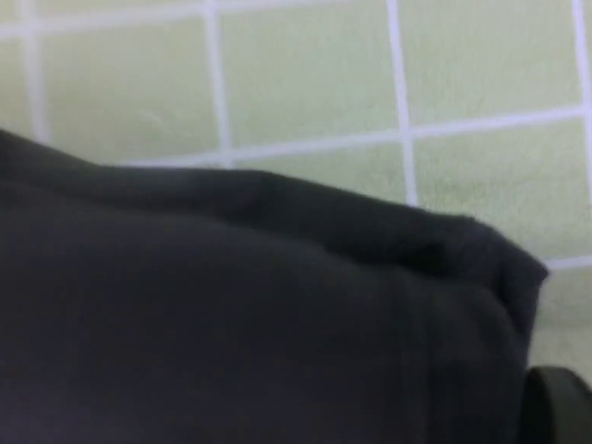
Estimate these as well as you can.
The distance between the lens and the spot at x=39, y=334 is 17 cm.
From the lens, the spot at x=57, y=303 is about 17 cm away.
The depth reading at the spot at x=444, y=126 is 18 cm.
